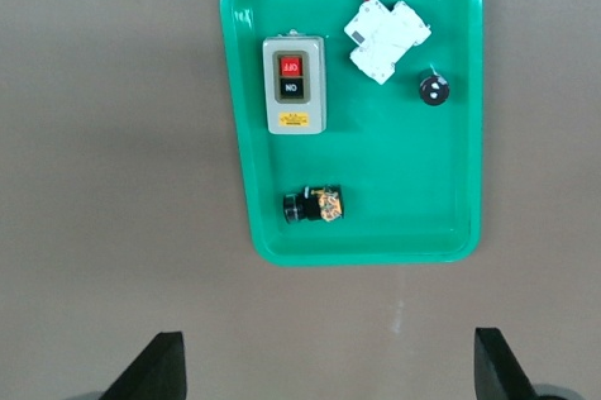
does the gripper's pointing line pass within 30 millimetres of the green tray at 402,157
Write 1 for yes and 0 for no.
0

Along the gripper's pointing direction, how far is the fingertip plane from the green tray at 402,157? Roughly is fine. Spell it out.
four hundred two millimetres

